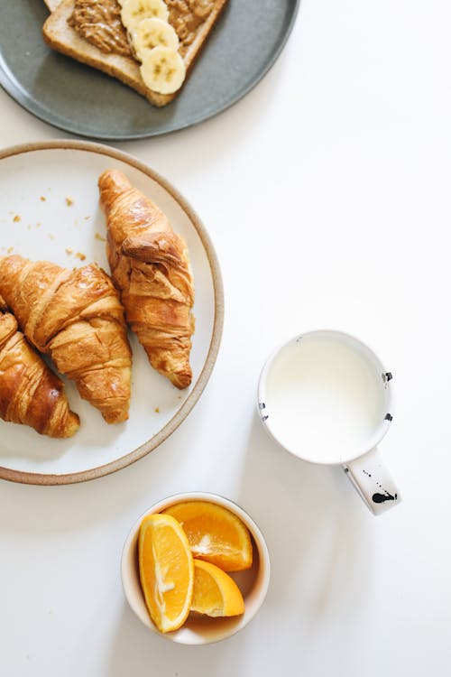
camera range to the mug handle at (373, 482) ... 0.639 meters
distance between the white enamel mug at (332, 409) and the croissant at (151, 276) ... 0.143 meters
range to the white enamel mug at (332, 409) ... 0.658 meters
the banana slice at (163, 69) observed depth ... 0.686 meters
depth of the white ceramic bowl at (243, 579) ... 0.663 meters
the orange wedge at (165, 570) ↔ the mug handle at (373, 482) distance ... 0.139 meters
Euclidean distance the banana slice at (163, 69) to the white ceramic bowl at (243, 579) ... 0.339 meters
